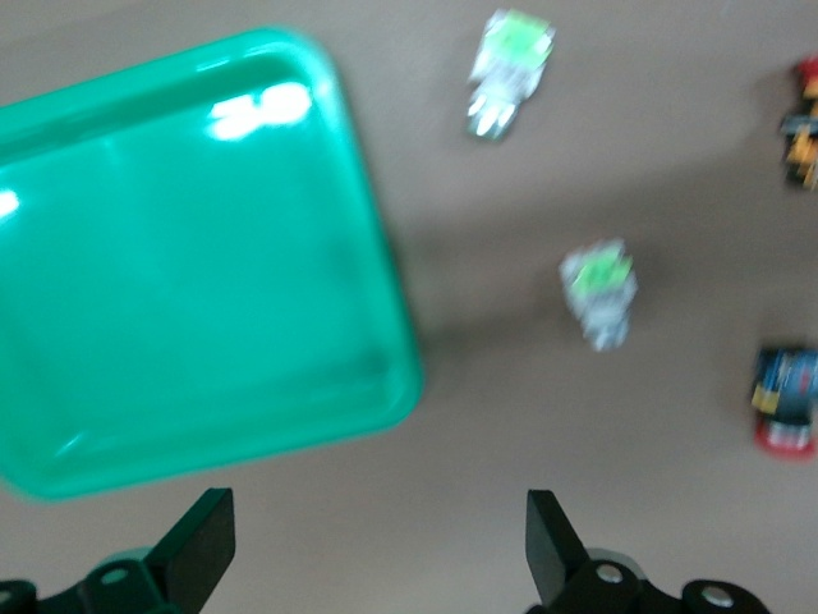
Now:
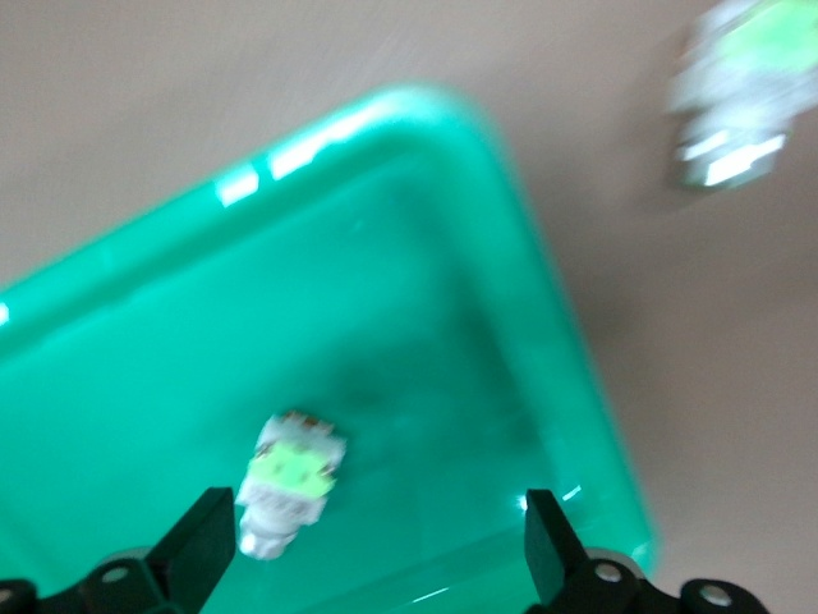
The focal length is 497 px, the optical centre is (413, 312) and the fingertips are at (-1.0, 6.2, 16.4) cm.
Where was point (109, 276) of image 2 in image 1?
[67, 120]
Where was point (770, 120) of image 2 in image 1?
[506, 94]
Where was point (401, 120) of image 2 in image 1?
[284, 51]
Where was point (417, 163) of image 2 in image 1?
[292, 85]
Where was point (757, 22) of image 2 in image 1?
[501, 30]
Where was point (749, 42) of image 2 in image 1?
[500, 42]
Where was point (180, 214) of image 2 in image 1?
[132, 78]
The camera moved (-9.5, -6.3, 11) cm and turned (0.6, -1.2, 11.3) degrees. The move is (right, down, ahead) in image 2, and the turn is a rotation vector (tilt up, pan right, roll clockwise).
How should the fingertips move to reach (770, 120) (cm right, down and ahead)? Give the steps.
Match in image 1: (506, 94)
Lens distortion: small
With the camera's turn undone = (506, 94) rotated by (-0.6, 1.2, -11.3) degrees = (472, 84)
Shift in x = 472 − 770 = -298 px
Pixels from centre = 472 − 413 = 59 px
Depth = (focal length × move right − pixels from centre × move ahead) / shift = (497 × (-9.5) − 59 × 11) / (-298) = (-4721.5 − 649) / (-298) = -5370.5 / (-298) = 18.0 cm
Right of the camera ≈ 13.1 cm
Down from the camera ≈ -7.0 cm
Offset = (right, down, depth) − fingertips = (13.1, -7.0, 18.0) − (-1.0, 6.2, 16.4) = (14.1, -13.2, 1.6) cm
Would closing now pinch that exact spot? no
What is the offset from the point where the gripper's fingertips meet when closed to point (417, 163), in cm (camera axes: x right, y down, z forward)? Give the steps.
Match in image 1: (292, 85)
Lens distortion: small
With the camera's turn undone = (292, 85) rotated by (-0.6, 1.2, -11.3) degrees = (262, 119)
Shift in x = 262 − 417 = -155 px
Pixels from centre = 262 − 413 = -151 px
Depth = (focal length × move right − pixels from centre × move ahead) / shift = (497 × (-9.5) − (-151) × 11) / (-155) = (-4721.5 − (-1661)) / (-155) = -3060.5 / (-155) = 19.7 cm
Right of the camera = (x − centre x) × depth / focal length = (417 − 413) × 19.7 / 497 = 0.2 cm
Down from the camera = (y − centre y) × depth / focal length = (163 − 312) × 19.7 / 497 = -5.9 cm
Offset = (right, down, depth) − fingertips = (0.2, -5.9, 19.7) − (-1.0, 6.2, 16.4) = (1.2, -12.1, 3.3) cm
Would closing now pinch that exact spot? no
